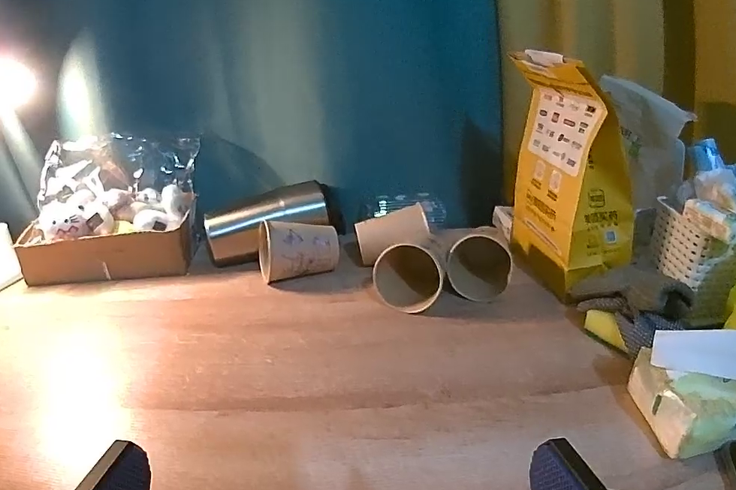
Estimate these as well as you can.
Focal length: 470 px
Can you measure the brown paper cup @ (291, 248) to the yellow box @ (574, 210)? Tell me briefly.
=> distance from the brown paper cup @ (291, 248) to the yellow box @ (574, 210) is roughly 30.5 cm
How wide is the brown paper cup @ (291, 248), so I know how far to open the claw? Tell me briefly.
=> The true width of the brown paper cup @ (291, 248) is 5.9 cm.
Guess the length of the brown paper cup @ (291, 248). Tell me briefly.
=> In real life, the brown paper cup @ (291, 248) is about 9.1 cm long.
